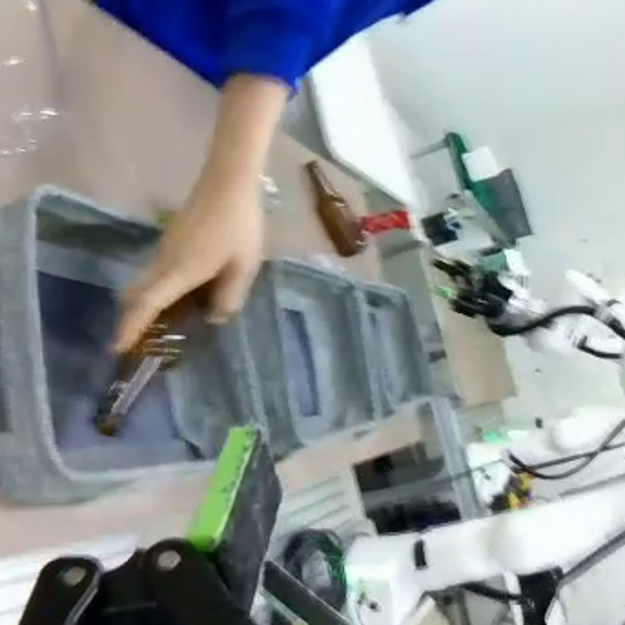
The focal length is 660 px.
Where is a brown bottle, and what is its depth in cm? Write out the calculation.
Pixel: (341, 223)
Opposite edges: (311, 163), (357, 255)
Apparent size = sqrt((357 - 311)^2 + (255 - 163)^2) = 103 px
Actual size: about 18.9 cm
Distance = focal length * actual size / apparent size = 660 * 18.9 / 103 = 121.1 cm
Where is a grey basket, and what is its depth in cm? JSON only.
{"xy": [59, 257], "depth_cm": 55.8}
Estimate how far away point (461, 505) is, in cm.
209.5
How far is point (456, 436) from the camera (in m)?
2.160
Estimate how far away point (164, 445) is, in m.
0.609
